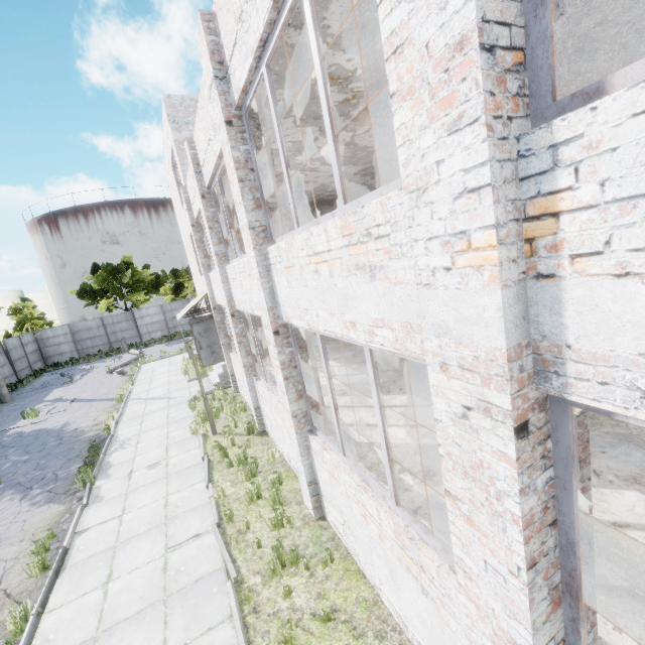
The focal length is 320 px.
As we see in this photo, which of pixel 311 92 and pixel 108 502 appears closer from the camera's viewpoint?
pixel 311 92

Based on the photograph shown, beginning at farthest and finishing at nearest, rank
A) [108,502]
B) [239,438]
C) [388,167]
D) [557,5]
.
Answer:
1. [388,167]
2. [239,438]
3. [108,502]
4. [557,5]

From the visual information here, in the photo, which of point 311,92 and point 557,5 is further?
point 311,92

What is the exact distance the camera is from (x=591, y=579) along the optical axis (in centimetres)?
224

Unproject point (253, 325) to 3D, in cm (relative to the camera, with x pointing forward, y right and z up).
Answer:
(880, -188, -7)

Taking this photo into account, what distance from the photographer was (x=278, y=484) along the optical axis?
720cm

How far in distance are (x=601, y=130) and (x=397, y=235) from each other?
131cm

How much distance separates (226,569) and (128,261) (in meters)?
39.7

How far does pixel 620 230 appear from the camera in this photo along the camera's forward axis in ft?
4.19

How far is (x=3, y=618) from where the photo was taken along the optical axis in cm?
569

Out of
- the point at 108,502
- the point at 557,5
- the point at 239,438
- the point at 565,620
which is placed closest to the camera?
the point at 557,5

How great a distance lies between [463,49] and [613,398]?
171 centimetres

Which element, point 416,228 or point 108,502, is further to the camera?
point 108,502

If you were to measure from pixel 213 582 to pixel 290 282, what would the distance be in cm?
535

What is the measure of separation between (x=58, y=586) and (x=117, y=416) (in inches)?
351

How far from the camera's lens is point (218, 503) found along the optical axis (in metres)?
7.55

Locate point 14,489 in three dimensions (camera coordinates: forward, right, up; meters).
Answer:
(9.99, -9.54, -5.17)

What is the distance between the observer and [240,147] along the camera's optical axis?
527 centimetres

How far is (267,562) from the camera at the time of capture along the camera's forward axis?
5.38m

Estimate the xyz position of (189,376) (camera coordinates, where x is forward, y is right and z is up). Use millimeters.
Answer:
(18719, -7692, -3130)

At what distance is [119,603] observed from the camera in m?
5.55

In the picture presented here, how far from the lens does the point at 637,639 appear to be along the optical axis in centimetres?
289

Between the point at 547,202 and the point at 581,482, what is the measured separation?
179cm
